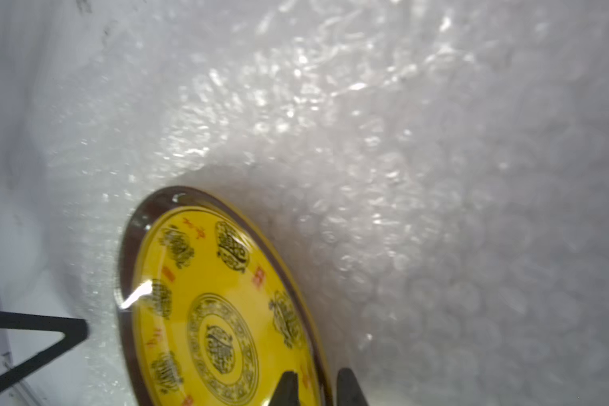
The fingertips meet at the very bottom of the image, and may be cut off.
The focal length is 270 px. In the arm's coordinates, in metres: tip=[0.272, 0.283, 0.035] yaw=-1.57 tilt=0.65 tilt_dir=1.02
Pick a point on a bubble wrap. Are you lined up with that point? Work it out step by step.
Bubble wrap: at (456, 150)
Going straight down, the gripper lands at: (319, 385)
Gap right in the picture ~ 0.037 m
Gap up in the picture ~ 0.076 m
Picture right, in the arm's axes = (cos(yaw), sin(yaw)) = (cos(-1.57), sin(-1.57)) = (0.001, -1.000)
Picture up, in the arm's axes = (-sin(yaw), cos(yaw)) = (1.000, 0.001)
Move = gap right * picture right + gap up * picture up = 0.037 * (0.001, -1.000) + 0.076 * (1.000, 0.001) = (0.076, -0.037) m
Target = tip + move = (0.272, 0.283) + (0.076, -0.037) = (0.348, 0.246) m
Length of the move = sqrt(0.076**2 + (-0.037)**2) = 0.085 m
Lined up (within 0.02 m)? 0.085 >= 0.02, so no
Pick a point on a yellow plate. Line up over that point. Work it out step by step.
Yellow plate: at (216, 326)
Going straight down, the gripper lands at: (319, 385)
Gap right in the picture ~ -0.069 m
Gap up in the picture ~ -0.001 m
Picture right, in the arm's axes = (cos(yaw), sin(yaw)) = (cos(-1.57), sin(-1.57)) = (0.001, -1.000)
Picture up, in the arm's axes = (-sin(yaw), cos(yaw)) = (1.000, 0.001)
Move = gap right * picture right + gap up * picture up = -0.069 * (0.001, -1.000) + (-0.001) * (1.000, 0.001) = (-0.001, 0.069) m
Target = tip + move = (0.272, 0.283) + (-0.001, 0.069) = (0.271, 0.352) m
Length of the move = sqrt((-0.001)**2 + 0.069**2) = 0.069 m
Already lined up (within 0.02 m)? 0.069 >= 0.02, so no
